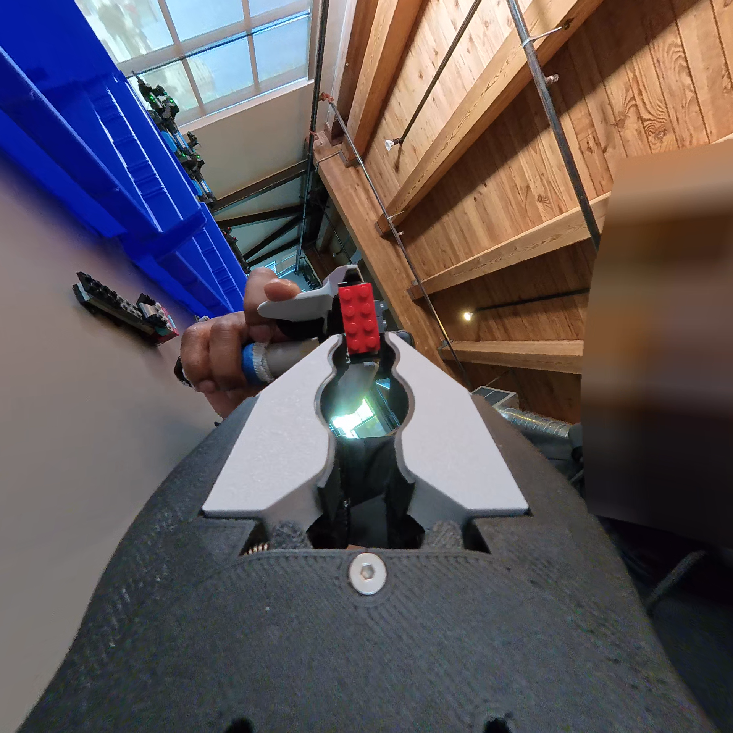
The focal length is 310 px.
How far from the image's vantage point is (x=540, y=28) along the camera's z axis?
1.853m

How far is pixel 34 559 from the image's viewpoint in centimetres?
10.6

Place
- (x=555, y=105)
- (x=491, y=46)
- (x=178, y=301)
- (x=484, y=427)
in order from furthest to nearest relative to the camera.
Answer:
(x=491, y=46) → (x=555, y=105) → (x=178, y=301) → (x=484, y=427)

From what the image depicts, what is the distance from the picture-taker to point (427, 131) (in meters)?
3.503

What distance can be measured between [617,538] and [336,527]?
0.836 feet

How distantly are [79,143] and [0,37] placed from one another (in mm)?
281

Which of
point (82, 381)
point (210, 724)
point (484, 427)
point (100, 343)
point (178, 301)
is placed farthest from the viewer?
point (178, 301)

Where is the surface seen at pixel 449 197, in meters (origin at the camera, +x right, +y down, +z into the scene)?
(1.012, -2.055, 3.750)

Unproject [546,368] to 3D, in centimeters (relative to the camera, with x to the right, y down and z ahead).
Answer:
(196.5, 2.7, 336.4)

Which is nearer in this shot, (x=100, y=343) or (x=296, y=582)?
(x=296, y=582)

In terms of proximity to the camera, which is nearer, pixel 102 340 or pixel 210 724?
pixel 210 724

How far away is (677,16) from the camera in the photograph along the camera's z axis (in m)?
1.583

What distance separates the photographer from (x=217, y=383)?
221mm

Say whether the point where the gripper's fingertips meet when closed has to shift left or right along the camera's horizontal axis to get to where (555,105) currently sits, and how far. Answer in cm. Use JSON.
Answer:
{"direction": "right", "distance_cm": 139.0}

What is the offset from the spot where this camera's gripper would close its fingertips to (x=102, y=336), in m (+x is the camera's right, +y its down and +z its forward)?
(-0.192, -0.006, 0.070)

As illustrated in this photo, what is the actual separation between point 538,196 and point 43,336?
3453 millimetres

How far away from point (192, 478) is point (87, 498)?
0.115m

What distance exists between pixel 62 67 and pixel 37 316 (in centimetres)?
45.2

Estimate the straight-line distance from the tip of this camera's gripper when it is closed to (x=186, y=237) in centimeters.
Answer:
33.3

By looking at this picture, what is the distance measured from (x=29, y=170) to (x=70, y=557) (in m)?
0.311

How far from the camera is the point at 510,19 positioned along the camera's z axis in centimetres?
224.4

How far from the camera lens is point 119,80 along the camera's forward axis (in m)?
0.419

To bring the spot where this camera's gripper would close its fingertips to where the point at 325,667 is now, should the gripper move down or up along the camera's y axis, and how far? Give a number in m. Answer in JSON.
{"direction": "down", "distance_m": 0.056}

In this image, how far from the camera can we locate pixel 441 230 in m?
4.186

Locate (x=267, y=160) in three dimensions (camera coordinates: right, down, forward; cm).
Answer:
(-155.1, -321.9, 481.5)

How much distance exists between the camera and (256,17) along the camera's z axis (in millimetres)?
2899

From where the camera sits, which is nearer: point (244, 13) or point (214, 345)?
point (214, 345)
